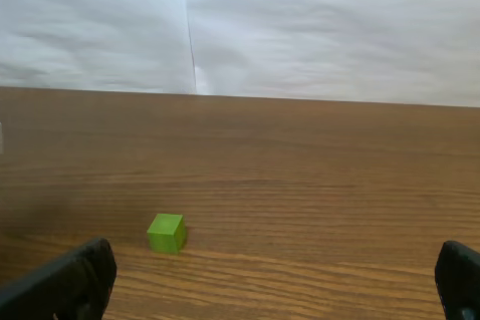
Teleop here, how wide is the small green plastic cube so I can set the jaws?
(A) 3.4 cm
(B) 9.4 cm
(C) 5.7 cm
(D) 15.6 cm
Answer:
A
